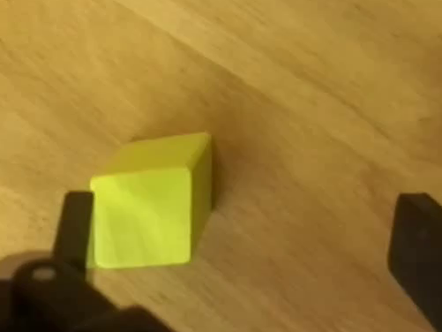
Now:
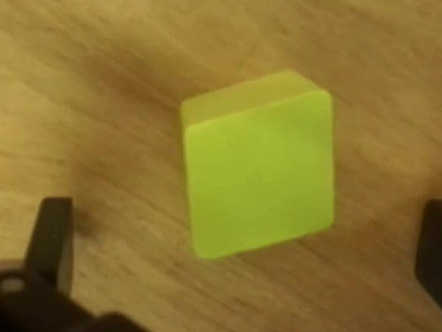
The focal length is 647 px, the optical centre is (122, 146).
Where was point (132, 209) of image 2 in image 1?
hidden
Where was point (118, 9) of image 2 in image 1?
[84, 70]
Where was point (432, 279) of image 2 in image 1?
on the gripper
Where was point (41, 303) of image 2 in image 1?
on the gripper
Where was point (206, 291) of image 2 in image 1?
[136, 284]
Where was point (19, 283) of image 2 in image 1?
on the gripper
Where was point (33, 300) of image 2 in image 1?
on the gripper
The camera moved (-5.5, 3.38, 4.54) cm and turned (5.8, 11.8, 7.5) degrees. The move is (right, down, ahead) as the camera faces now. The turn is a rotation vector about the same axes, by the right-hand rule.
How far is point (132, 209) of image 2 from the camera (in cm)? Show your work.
Match in image 1: hidden, so can't triangulate
Depth: about 16.7 cm
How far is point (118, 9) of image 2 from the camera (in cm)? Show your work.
Match in image 1: (84, 70)
Lens distortion: small
With the camera's turn undone = (84, 70) rotated by (-5.8, -11.8, -7.5) degrees = (-58, 149)
Shift in x = -58 - 118 = -176 px
Pixels from centre = -58 - 122 = -180 px
Depth = (focal length * move right - pixels from centre * move ahead) / shift = (647 * (-5.5) - (-180) * 4.54) / (-176) = (-3558.5 - (-817.2)) / (-176) = -2741.3 / (-176) = 15.6 cm
